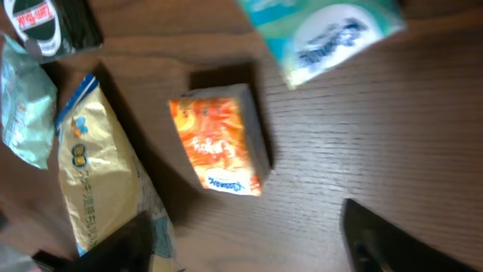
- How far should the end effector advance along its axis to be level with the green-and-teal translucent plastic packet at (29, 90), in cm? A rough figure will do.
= 14
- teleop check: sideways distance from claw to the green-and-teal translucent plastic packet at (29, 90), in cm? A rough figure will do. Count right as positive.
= -19
